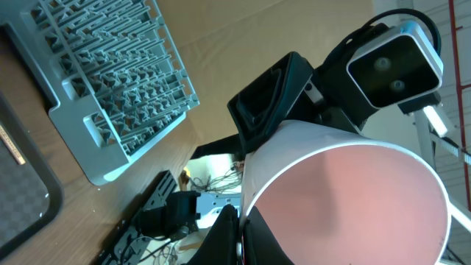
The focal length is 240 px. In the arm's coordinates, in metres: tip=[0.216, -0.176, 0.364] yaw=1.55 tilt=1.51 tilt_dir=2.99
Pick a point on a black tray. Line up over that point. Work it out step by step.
Black tray: pixel (30, 208)
Where the gripper would land: (234, 217)
Gap right in the image ≈ 0.080 m (measured parallel to the ground, though from here the point appears left of the landing spot)
Gap up in the image ≈ 0.169 m
Image right, in the arm's axes = (cos(yaw), sin(yaw)) = (cos(1.55), sin(1.55)) = (0.021, 1.000)
Image up, in the arm's axes = (-sin(yaw), cos(yaw)) = (-1.000, 0.021)
Move = gap right × image right + gap up × image up = 0.080 × (0.021, 1.000) + 0.169 × (-1.000, 0.021) = (-0.167, 0.084) m
Goal = tip + move = (0.216, -0.176) + (-0.167, 0.084) = (0.049, -0.092) m
Distance to move = √((-0.167)² + 0.084²) = 0.187 m
Lined up already (within 0.02 m)? 0.187 ≥ 0.02, so no
